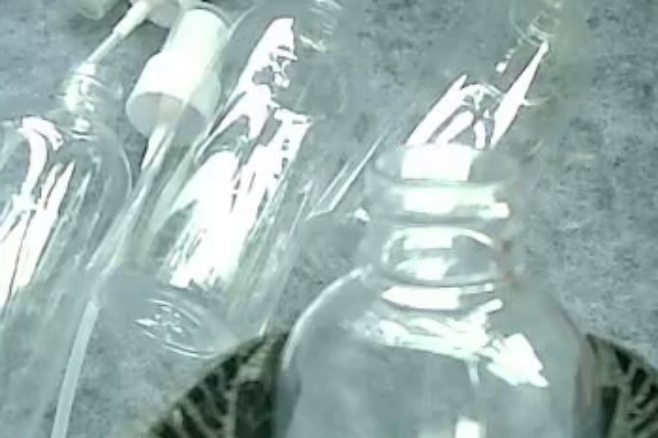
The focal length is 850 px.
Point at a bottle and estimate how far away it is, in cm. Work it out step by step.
Location: (440, 429)
Edges: (277, 395), (596, 395)
Size in the image = 596 − 277 = 319 px
Actual size ≈ 4.4 cm
Distance = focal length × actual size ÷ size in the image = 850 × 4.4 ÷ 319 = 11.7 cm
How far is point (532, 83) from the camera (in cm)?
25.0
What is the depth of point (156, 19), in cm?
26.7
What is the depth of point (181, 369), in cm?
20.5
